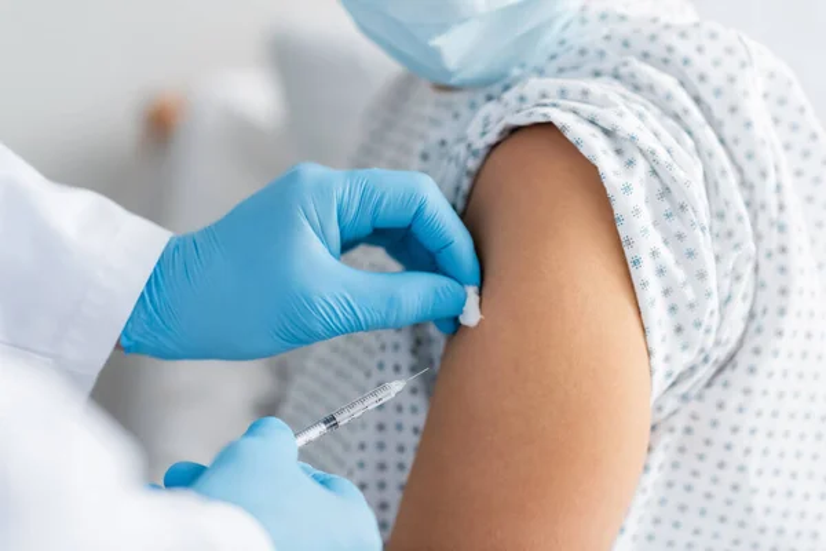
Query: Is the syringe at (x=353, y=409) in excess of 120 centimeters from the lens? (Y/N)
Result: N
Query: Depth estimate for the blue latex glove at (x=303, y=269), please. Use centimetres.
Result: 56.0
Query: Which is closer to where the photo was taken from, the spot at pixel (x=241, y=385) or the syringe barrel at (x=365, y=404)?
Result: syringe barrel at (x=365, y=404)
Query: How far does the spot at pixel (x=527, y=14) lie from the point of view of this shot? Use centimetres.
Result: 59.0
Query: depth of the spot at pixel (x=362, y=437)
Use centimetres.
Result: 62.6
